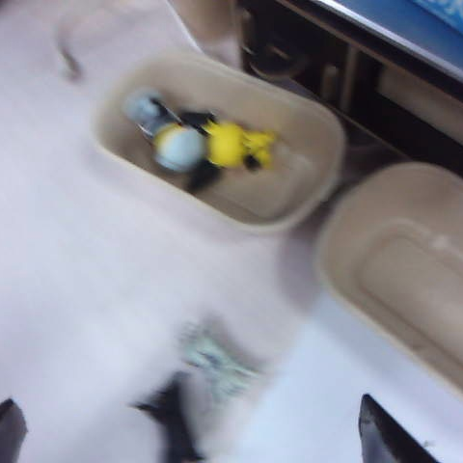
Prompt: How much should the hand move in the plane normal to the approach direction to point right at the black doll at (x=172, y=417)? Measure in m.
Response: The in-plane displacement from the gripper axis to the black doll at (x=172, y=417) amounts to 0.032 m to the left and 0.164 m down.

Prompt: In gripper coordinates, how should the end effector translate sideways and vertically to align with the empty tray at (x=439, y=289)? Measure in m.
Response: Go 0.144 m to the right and 0.107 m down.

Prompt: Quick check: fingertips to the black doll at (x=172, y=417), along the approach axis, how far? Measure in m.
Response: Something like 0.112 m.

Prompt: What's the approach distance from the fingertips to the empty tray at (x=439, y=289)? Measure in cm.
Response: 17.3 cm along the approach axis.

